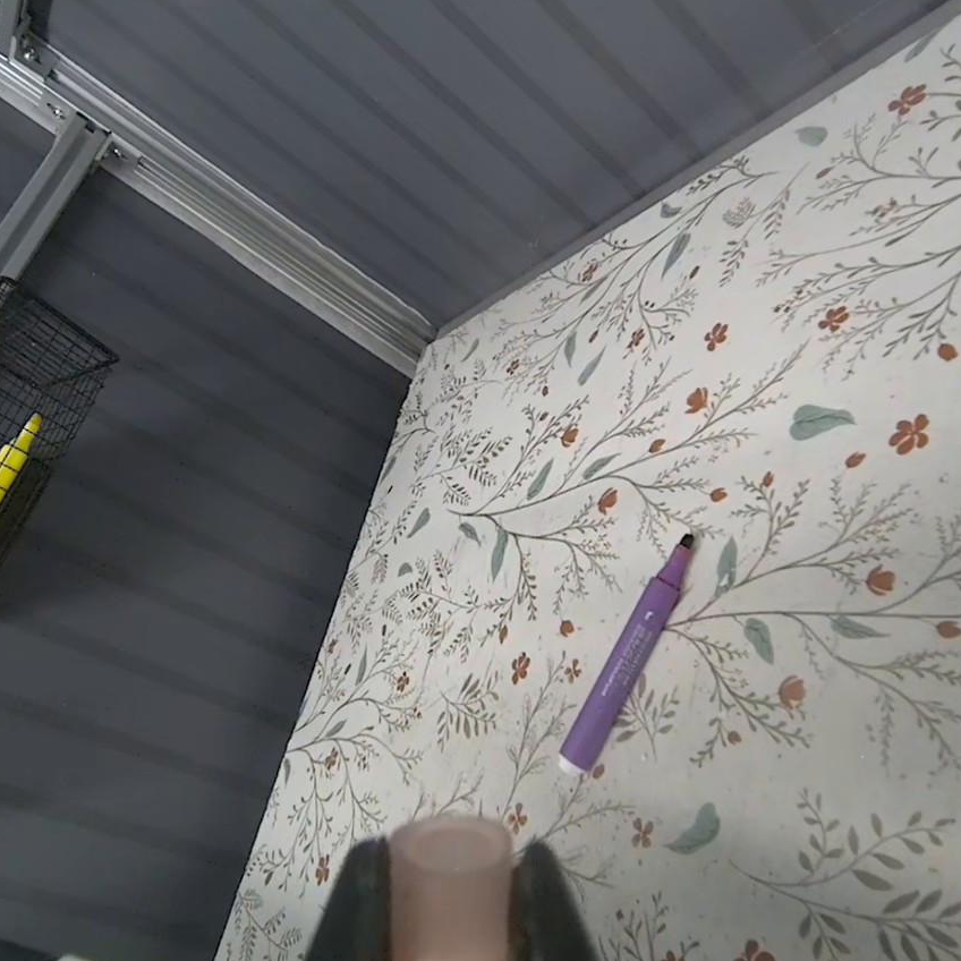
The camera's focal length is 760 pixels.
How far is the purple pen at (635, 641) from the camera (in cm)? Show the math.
Physical size ≈ 12.1 cm
Edges: (571, 770), (690, 534)
Apparent size = √((690 - 571)² + (770 - 534)²) = 264 px
Depth = focal length × physical size / apparent size = 760 × 12.1 / 264 = 34.8 cm
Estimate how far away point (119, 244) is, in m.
0.712
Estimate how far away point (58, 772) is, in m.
0.597
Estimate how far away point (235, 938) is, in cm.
56.7
